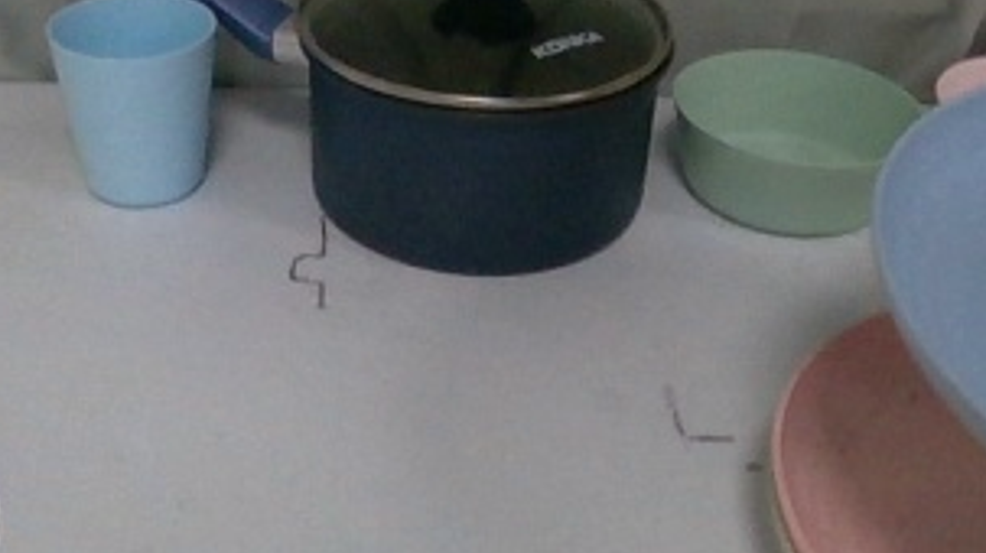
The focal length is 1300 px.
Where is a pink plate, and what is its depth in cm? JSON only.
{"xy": [912, 535], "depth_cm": 42.4}
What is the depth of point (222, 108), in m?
0.70
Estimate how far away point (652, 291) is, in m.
0.57
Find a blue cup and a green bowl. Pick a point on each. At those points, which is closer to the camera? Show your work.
Blue cup: pixel (109, 99), depth ≈ 57.4 cm
Green bowl: pixel (789, 131), depth ≈ 66.8 cm
Comparison: 57.4 < 66.8
Answer: blue cup
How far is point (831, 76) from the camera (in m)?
0.66
